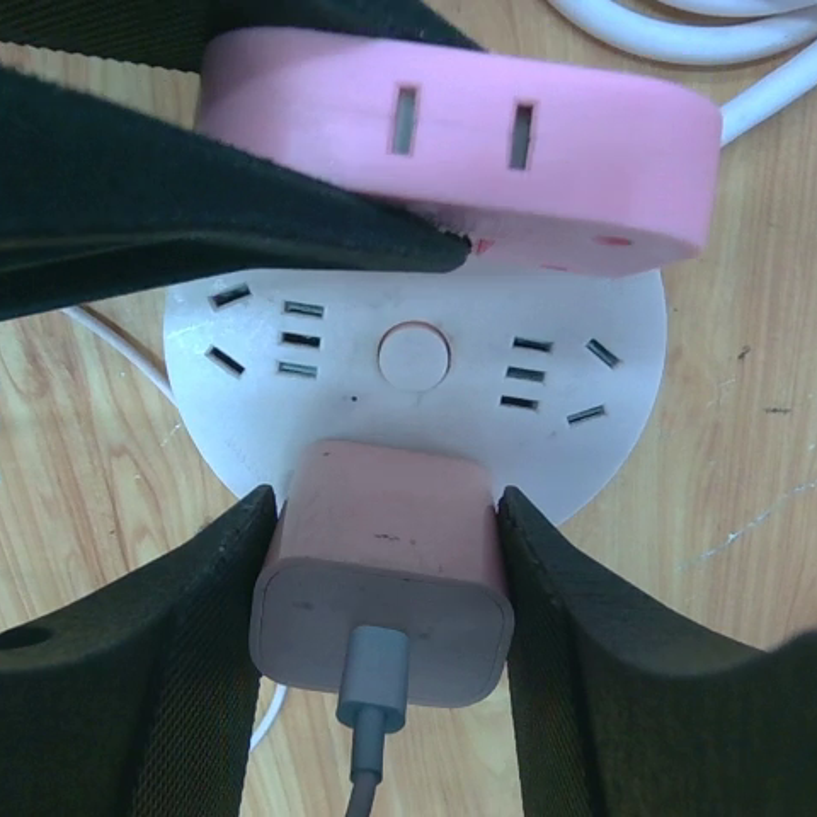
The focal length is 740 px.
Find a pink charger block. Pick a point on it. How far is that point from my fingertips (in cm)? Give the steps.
Where the fingertips would meet: at (388, 501), depth ≈ 14.9 cm
Pink charger block: at (552, 157), depth ≈ 7.7 cm
Forward = object depth − fingertip depth = 7.7 − 14.9 = -7.2 cm
Right of the fingertips ≈ 2.0 cm
Down from the fingertips ≈ -4.6 cm
Total distance = √(forward² + right² + down²) = √((-7.2)² + 2.0² + (-4.6)²) = 8.8 cm
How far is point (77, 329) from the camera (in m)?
0.175
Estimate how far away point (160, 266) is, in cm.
9.5
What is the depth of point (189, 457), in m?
0.187
